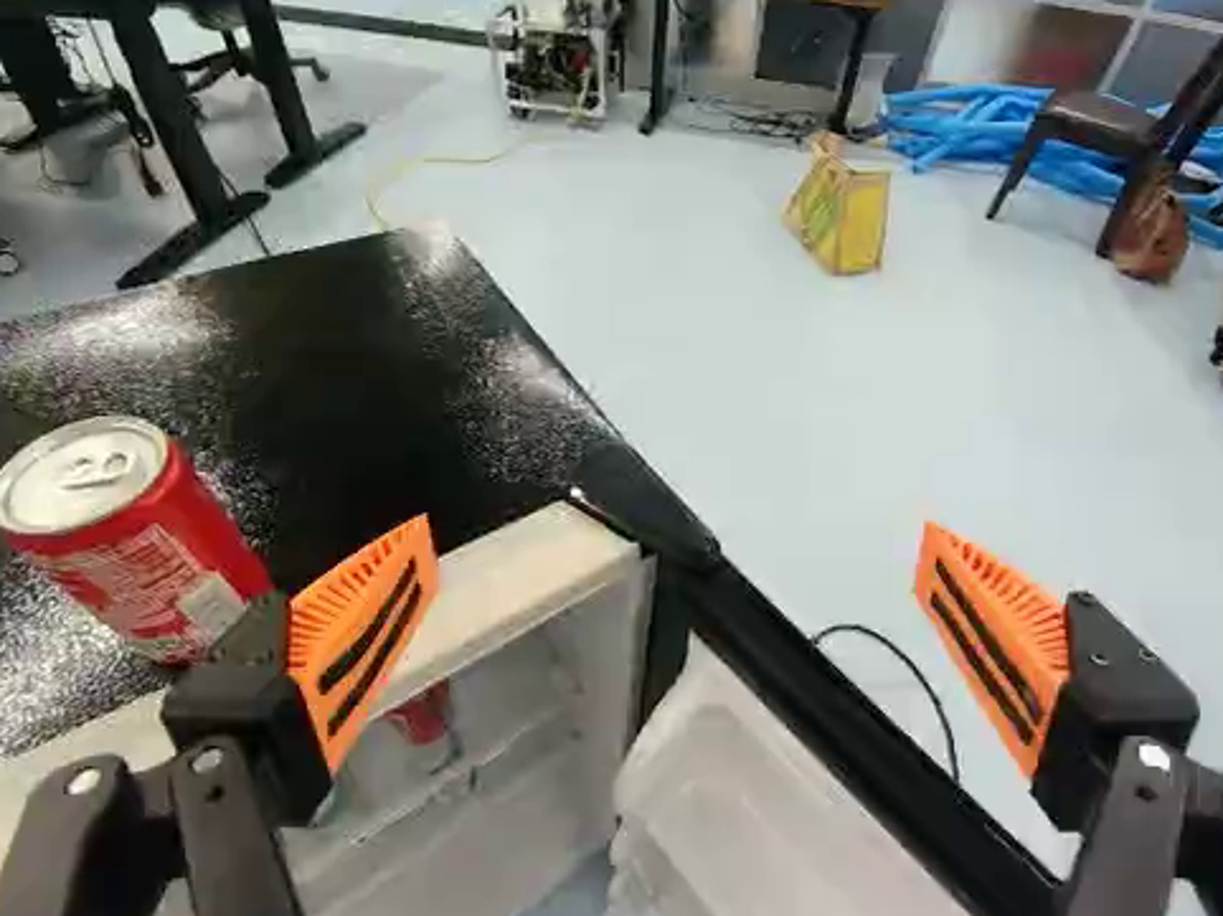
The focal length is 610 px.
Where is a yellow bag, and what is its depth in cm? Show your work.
Location: (836, 214)
Edge pixels: (822, 266), (856, 170)
Size in pixels = sqrt((856 - 822)^2 + (266 - 170)^2) = 102 px
True size ≈ 32.5 cm
Distance = focal length * true size / size in pixels = 610 * 32.5 / 102 = 194.4 cm
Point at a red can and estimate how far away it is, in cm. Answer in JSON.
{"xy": [102, 501], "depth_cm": 20.7}
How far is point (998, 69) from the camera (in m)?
3.073
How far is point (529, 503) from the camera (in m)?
0.348
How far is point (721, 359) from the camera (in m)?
1.729
